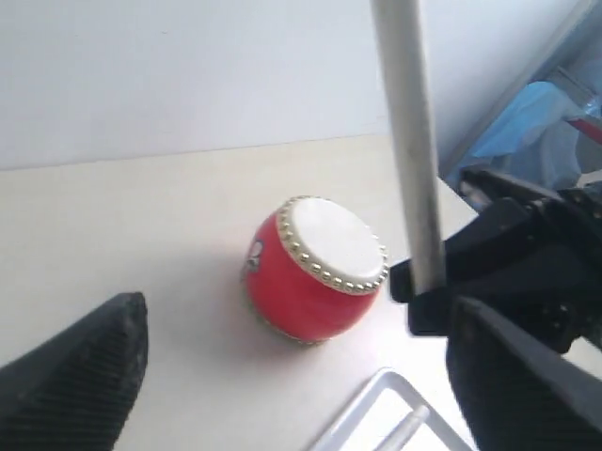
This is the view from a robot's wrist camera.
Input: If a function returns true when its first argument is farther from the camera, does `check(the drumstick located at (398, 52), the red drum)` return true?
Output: No
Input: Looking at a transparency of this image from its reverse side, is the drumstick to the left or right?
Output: Left
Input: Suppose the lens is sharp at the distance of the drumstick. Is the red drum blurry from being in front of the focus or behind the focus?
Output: Behind the focus
